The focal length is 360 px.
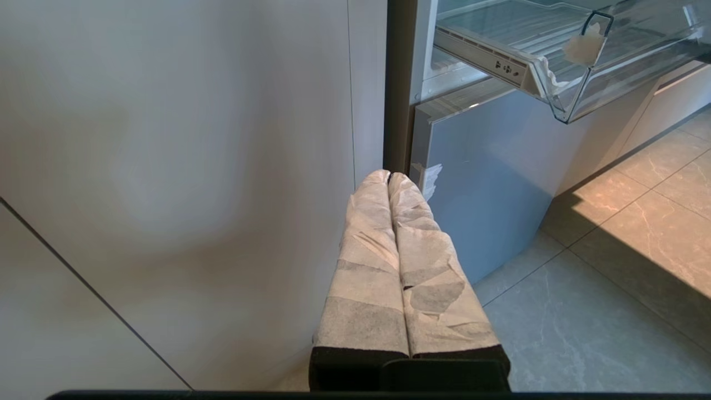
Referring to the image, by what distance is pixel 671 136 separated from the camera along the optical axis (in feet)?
5.904

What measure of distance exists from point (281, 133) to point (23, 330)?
0.469 m

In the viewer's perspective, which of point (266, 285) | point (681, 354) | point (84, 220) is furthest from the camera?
point (681, 354)

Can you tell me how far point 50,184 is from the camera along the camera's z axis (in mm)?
423

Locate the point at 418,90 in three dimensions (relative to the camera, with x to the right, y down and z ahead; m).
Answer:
(0.109, -0.188, 0.633)

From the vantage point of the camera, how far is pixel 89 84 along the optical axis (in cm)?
38.3

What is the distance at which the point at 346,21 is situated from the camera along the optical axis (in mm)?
499

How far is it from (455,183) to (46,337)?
0.746m

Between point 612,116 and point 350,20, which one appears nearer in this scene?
point 350,20

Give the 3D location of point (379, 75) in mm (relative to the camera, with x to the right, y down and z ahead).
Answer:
(39, -199, 589)

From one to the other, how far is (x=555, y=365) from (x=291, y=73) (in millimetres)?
1117

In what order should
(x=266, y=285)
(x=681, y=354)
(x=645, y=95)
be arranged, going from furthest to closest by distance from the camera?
1. (x=645, y=95)
2. (x=681, y=354)
3. (x=266, y=285)

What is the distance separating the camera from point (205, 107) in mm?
466

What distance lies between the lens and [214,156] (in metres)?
0.514

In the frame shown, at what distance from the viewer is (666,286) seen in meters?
1.254

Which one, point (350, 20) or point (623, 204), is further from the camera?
point (623, 204)

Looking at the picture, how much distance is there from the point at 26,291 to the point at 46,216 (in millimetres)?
130

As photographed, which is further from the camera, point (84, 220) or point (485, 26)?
point (485, 26)

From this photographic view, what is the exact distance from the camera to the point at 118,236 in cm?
51.1

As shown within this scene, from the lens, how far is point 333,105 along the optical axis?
1.883ft

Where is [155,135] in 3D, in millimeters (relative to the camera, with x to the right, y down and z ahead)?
(-247, -80, 453)

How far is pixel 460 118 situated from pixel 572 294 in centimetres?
95.0

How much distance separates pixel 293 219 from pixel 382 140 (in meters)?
0.222
